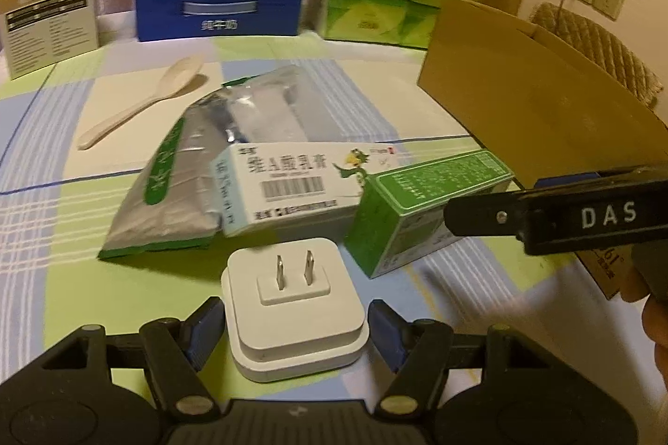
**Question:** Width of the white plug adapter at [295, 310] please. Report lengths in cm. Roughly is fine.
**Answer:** 6cm

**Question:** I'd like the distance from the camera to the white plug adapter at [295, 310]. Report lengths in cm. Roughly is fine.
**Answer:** 14cm.

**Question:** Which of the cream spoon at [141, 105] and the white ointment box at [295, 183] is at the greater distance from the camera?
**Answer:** The farther one is the cream spoon.

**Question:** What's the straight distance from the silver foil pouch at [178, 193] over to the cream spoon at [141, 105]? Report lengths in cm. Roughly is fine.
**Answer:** Roughly 16cm in a straight line.

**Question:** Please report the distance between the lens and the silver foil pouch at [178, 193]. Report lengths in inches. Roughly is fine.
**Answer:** About 7in from the camera.

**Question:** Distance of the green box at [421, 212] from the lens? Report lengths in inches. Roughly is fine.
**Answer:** Roughly 7in from the viewpoint.

